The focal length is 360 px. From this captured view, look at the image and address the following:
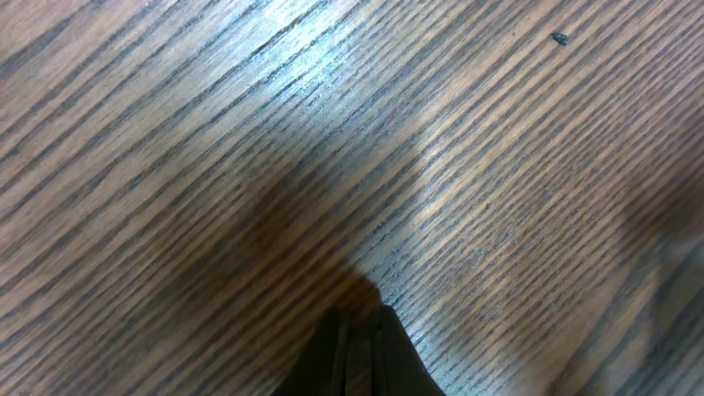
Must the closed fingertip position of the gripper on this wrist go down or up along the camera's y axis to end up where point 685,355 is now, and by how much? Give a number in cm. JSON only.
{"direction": "down", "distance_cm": 1.7}

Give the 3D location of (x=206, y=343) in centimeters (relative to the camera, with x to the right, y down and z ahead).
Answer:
(-3.8, 3.8, 9.3)

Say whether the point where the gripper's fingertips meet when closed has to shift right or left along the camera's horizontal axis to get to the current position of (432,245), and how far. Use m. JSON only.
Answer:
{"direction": "right", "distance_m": 0.023}

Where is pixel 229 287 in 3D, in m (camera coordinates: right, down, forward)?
(-0.032, 0.023, 0.092)

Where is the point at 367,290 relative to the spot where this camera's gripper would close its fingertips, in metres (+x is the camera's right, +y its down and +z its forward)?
(0.005, -0.009, 0.002)

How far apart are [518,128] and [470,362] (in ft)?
0.23

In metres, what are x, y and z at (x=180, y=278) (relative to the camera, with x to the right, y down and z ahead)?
(-0.044, 0.020, 0.090)

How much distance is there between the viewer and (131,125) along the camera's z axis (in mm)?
84

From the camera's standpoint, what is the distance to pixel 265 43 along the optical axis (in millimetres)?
86

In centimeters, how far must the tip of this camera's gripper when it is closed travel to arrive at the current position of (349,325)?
0.2

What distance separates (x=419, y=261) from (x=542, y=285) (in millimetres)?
39

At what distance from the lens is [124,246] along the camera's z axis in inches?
3.44

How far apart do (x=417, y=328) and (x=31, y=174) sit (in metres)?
0.10

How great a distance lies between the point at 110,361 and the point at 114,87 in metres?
0.07

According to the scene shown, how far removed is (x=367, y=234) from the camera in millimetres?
95

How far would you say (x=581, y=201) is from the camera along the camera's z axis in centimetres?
10.2

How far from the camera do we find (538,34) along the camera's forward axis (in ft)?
0.31

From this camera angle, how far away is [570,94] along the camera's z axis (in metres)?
0.10

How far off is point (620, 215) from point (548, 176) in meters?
0.03

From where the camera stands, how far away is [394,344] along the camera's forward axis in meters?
0.07

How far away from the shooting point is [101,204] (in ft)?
0.28

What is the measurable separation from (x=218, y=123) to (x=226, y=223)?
0.98 inches
